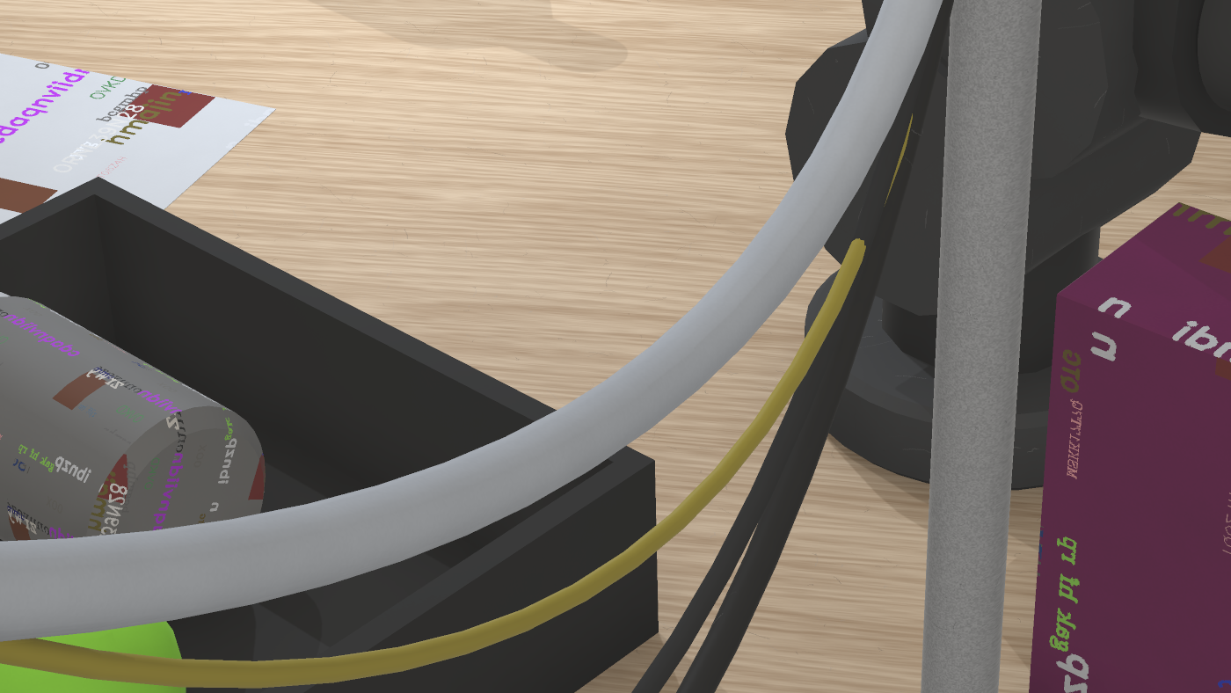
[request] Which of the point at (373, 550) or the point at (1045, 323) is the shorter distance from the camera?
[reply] point at (373, 550)
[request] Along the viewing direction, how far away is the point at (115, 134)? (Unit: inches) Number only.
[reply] 52.3
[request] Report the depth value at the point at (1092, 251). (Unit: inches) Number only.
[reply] 42.3
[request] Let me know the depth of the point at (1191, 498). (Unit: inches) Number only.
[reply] 34.7
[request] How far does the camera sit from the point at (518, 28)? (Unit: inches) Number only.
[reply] 55.4
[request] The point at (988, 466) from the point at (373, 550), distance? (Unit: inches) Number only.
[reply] 14.0
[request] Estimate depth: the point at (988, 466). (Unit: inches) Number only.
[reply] 30.1
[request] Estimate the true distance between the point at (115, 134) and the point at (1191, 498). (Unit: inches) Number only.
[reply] 24.6
